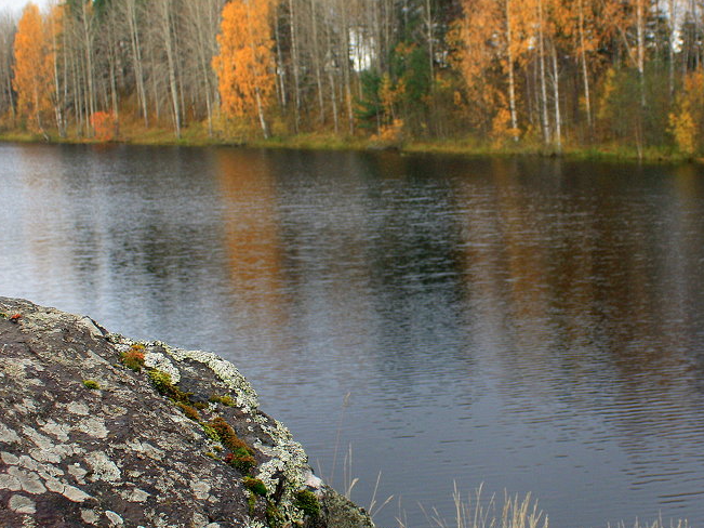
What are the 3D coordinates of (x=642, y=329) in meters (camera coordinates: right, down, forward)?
(4.71, 1.06, 14.51)

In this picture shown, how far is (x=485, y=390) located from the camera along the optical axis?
11.9 m

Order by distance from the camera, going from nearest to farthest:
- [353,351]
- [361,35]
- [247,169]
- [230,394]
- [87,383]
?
[87,383] → [230,394] → [353,351] → [247,169] → [361,35]

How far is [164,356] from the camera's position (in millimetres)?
4155

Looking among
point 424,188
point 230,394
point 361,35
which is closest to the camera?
point 230,394

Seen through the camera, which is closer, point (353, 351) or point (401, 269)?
point (353, 351)

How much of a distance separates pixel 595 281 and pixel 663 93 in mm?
30939

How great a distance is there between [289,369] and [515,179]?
90.6ft

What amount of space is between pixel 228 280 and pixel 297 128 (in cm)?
5039

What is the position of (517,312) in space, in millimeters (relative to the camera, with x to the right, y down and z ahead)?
(2908, 844, 15909)

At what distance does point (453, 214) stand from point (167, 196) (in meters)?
13.1

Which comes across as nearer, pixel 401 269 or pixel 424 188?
pixel 401 269

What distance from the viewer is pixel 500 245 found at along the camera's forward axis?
74.9 feet

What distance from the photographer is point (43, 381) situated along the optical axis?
3404 mm

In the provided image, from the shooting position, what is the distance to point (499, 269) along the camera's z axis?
1976 centimetres

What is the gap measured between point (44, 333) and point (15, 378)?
44 centimetres

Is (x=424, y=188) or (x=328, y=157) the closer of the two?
(x=424, y=188)

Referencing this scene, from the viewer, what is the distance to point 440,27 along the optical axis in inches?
2395

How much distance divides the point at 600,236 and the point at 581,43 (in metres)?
29.5

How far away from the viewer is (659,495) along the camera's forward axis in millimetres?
8694

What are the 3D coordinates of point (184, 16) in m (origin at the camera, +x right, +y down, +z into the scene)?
(-13.57, -20.17, 76.72)

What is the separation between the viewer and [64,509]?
288 cm

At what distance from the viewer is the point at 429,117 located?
59654 mm
